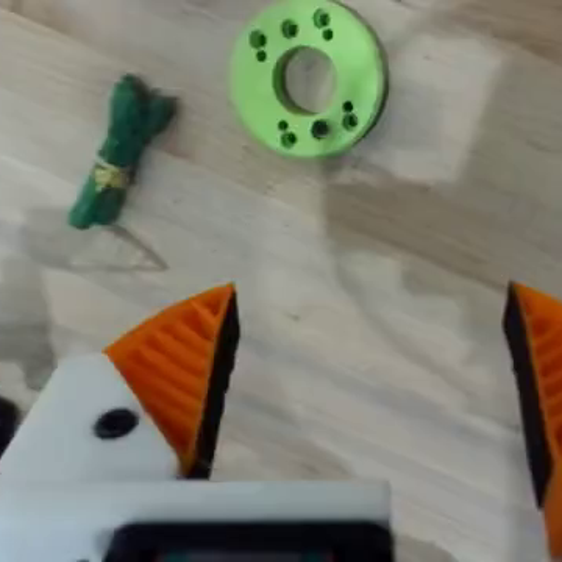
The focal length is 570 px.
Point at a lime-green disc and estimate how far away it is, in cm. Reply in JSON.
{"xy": [280, 122], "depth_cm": 33.6}
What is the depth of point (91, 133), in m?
0.375
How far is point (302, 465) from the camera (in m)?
0.437
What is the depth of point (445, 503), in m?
0.431
